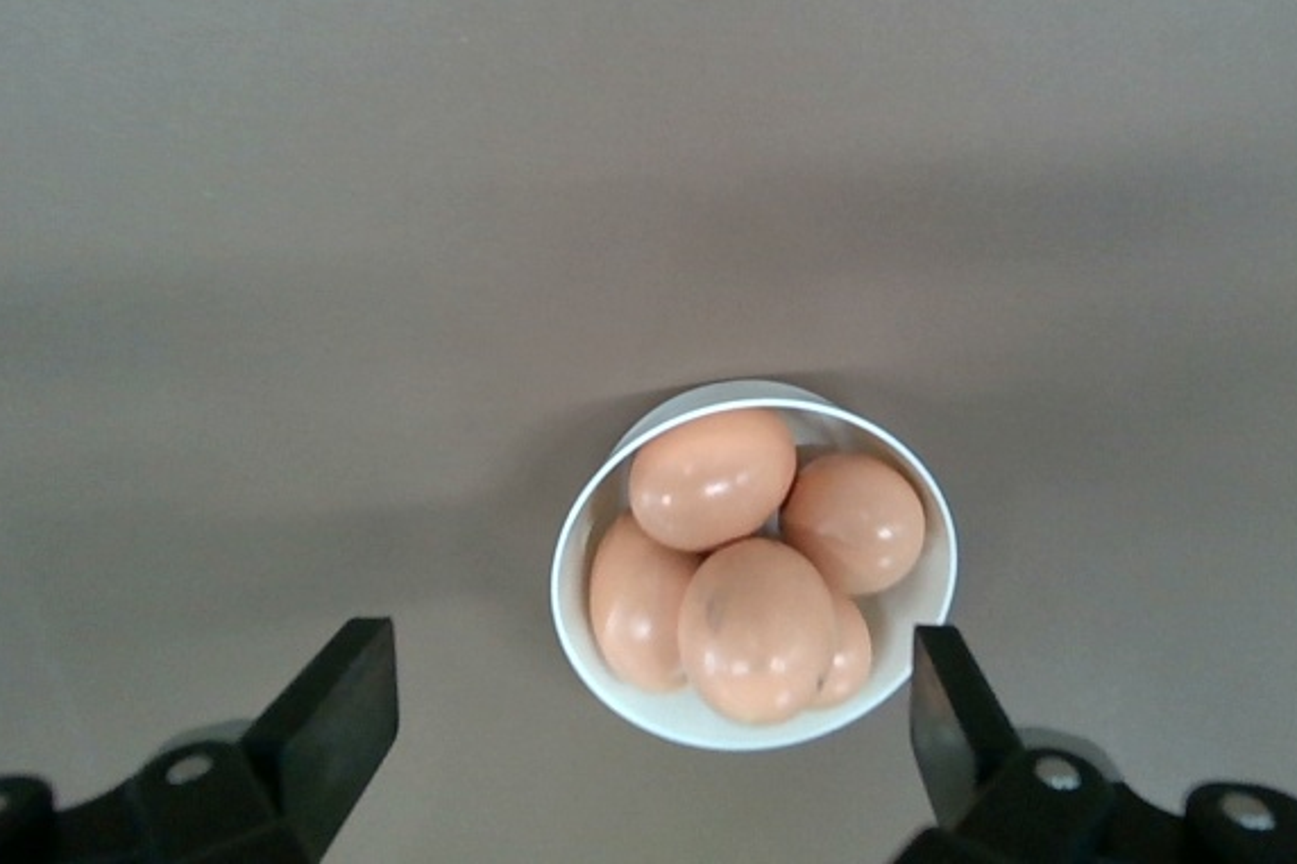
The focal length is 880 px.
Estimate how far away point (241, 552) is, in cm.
28.3
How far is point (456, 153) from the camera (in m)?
0.253
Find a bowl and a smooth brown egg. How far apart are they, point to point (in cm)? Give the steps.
Bowl: at (821, 427), depth: about 26.6 cm
Smooth brown egg: at (853, 647), depth: about 26.1 cm
Gap in the image plane: about 6.6 cm
Depth gap = 26.6 - 26.1 = 0.5 cm
Total distance = sqrt(gap in the image plane^2 + depth gap^2) = sqrt(6.6^2 + 0.5^2) = 6.6 cm
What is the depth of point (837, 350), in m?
0.280
